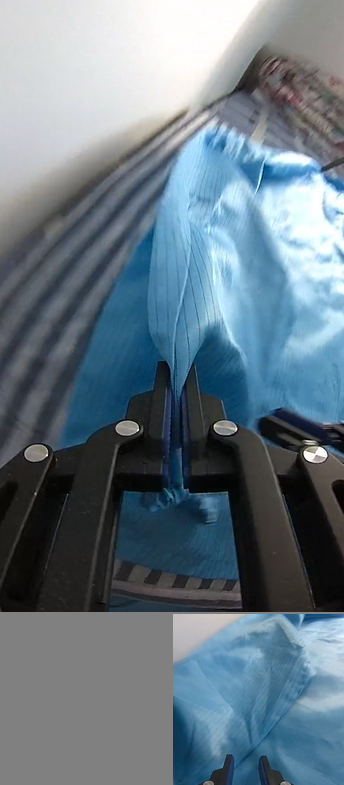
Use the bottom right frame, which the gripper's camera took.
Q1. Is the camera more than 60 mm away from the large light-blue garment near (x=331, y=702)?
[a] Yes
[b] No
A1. [a] Yes

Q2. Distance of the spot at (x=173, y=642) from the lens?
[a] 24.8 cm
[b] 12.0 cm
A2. [a] 24.8 cm

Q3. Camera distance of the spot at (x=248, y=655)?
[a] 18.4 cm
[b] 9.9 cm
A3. [a] 18.4 cm

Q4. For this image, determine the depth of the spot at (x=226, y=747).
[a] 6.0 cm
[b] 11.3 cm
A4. [b] 11.3 cm

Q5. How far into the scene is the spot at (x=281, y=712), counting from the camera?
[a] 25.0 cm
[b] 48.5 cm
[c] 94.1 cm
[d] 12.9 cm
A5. [d] 12.9 cm

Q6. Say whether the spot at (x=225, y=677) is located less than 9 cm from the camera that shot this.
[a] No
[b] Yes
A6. [a] No

